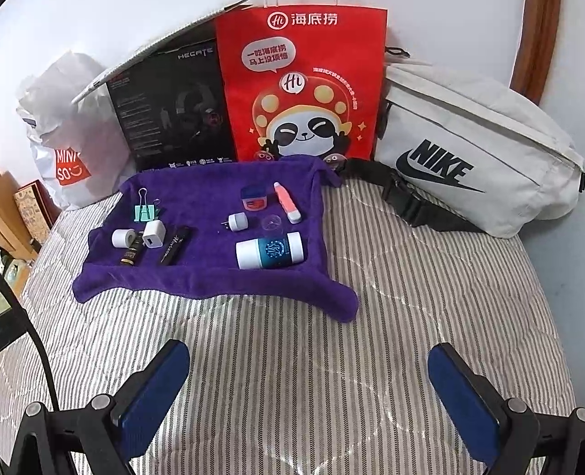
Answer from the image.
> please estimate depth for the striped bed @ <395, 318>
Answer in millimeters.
283 millimeters
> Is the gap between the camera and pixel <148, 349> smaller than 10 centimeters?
no
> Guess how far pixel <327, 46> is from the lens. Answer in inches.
12.5 inches
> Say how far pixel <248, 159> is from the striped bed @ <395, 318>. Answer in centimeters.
33.7 centimeters
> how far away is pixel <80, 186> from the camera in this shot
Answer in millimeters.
419 millimeters
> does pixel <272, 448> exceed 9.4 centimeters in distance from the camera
yes
